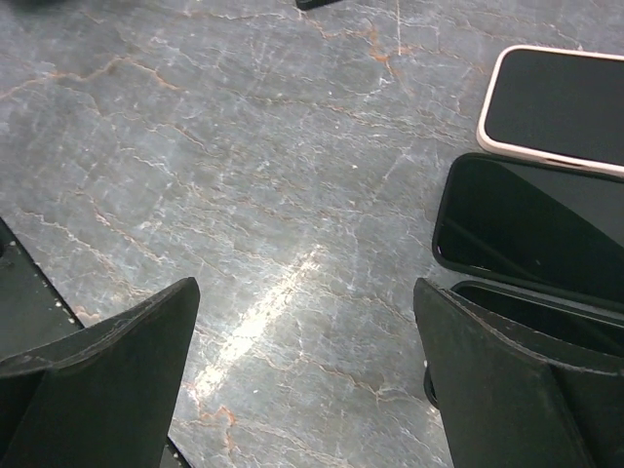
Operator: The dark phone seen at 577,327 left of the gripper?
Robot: No.
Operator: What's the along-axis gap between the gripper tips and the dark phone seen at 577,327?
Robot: About 12 millimetres, forward only.
